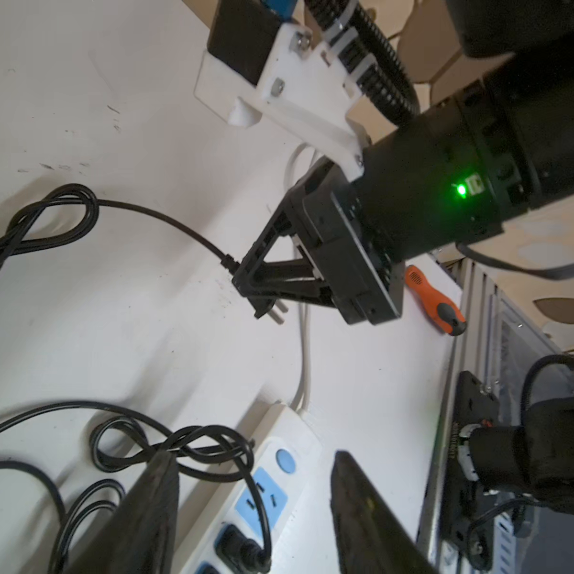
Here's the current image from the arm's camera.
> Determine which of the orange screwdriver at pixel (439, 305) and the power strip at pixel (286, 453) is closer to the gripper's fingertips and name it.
the power strip
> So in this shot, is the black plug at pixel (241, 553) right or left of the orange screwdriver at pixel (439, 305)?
left
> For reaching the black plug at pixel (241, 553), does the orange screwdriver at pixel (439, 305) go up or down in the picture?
down
